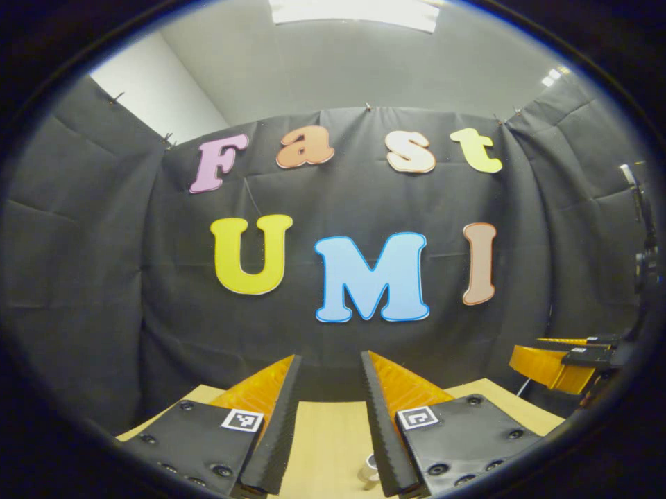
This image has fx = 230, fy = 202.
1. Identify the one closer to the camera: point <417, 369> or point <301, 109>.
point <417, 369>
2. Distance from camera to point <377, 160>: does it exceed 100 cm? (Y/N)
N.
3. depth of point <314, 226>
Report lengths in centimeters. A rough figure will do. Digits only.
78
